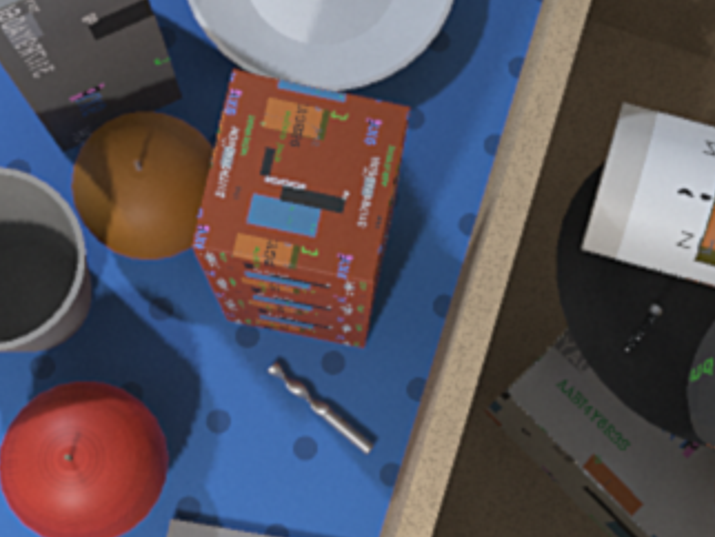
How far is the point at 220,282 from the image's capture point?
2.165 ft

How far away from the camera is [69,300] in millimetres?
680

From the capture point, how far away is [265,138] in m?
0.594

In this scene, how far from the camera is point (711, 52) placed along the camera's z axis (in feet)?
2.620

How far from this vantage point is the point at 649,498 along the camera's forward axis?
662mm

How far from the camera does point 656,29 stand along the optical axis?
2.607ft

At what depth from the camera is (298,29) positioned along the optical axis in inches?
31.73
